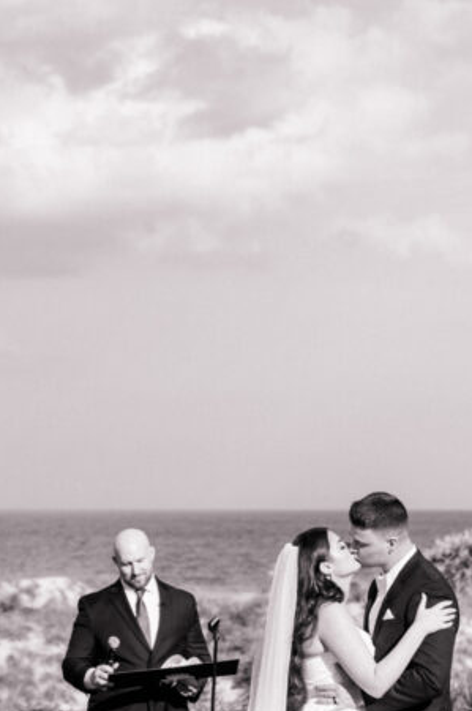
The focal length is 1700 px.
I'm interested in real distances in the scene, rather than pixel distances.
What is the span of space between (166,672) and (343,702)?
1.87 m

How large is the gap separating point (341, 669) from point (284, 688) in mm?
297

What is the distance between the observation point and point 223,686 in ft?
74.0

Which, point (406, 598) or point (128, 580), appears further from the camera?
point (128, 580)

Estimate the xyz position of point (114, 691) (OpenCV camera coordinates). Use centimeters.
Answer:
(-73, 202, 1017)

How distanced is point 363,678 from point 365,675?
17mm

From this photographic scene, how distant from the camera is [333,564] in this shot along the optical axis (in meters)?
8.29

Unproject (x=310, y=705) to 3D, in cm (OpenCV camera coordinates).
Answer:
(37, 174, 837)

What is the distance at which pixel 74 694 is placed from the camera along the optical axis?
24154 mm

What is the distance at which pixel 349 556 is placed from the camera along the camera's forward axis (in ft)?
27.2

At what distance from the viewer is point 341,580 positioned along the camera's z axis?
850 cm

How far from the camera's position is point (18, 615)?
3722cm

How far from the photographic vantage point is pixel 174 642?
10.5 meters

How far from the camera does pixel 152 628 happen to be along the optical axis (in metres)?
10.5

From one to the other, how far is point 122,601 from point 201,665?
91 centimetres

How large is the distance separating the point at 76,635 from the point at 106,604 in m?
0.28

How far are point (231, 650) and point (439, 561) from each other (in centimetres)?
962

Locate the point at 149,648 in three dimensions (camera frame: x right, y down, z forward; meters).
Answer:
(-0.54, 1.81, 10.46)

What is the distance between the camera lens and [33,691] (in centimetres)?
2495
